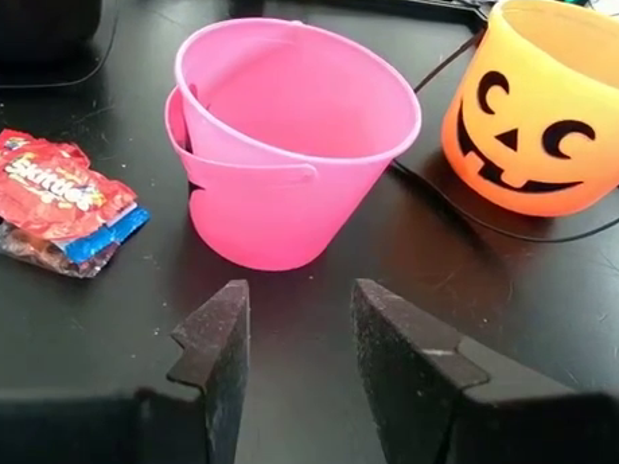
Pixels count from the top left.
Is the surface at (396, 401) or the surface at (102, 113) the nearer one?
The surface at (396, 401)
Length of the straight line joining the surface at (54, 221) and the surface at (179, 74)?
11.7 cm
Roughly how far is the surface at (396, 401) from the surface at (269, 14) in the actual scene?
58.7 cm
